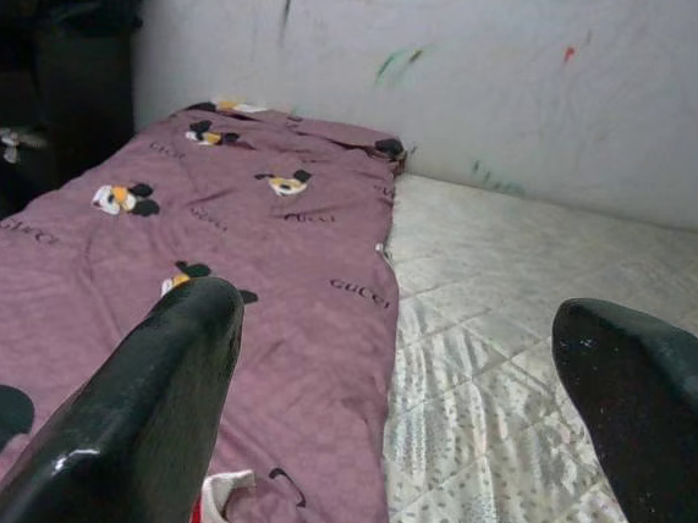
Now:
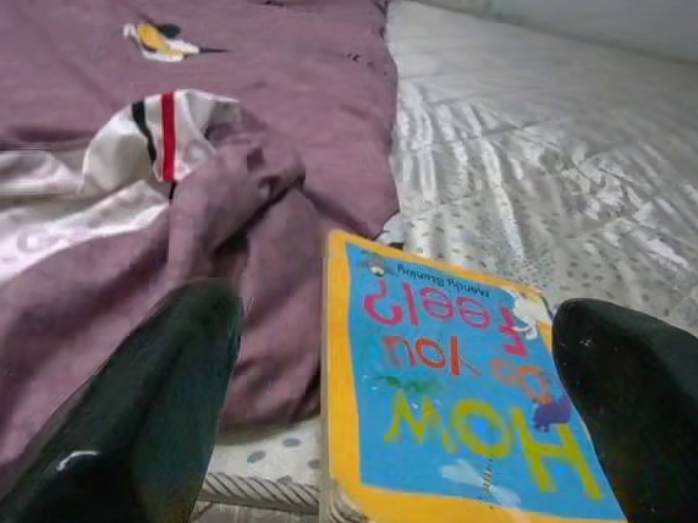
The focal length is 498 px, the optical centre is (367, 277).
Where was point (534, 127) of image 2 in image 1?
[522, 356]
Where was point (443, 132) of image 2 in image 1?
[436, 378]
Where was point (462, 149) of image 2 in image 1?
[453, 402]
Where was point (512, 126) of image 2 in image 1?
[501, 357]
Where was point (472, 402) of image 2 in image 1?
out of view
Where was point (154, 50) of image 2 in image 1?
hidden
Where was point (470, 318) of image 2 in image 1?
out of view
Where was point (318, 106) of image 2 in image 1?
[323, 387]
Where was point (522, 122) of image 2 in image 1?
[511, 351]
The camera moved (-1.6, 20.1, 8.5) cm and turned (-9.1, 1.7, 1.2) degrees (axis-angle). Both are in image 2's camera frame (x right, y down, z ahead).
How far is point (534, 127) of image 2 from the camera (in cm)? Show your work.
Match in image 1: (522, 356)
Lens distortion: small
Corrected for the turn = (522, 356) rotated by (9.1, -1.7, -1.2) degrees = (505, 273)
Shift in y = 273 - 127 = 146 px
Pixels from centre = 273 - 277 = -4 px
Depth = (focal length · move down - pixels from centre · move ahead) / shift = (498 · 20.1 - (-4) · 8.5) / 146 = (10009.8 - (-34)) / 146 = 10043.8 / 146 = 68.8 cm
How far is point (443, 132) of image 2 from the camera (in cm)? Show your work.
Match in image 1: (436, 378)
Lens distortion: small
Corrected for the turn = (436, 378) rotated by (9.1, -1.7, -1.2) degrees = (421, 296)
Shift in y = 296 - 132 = 164 px
Pixels from centre = 296 - 277 = 19 px
Depth = (focal length · move down - pixels from centre · move ahead) / shift = (498 · 20.1 - 19 · 8.5) / 164 = (10009.8 - 161.5) / 164 = 9848.3 / 164 = 60.1 cm
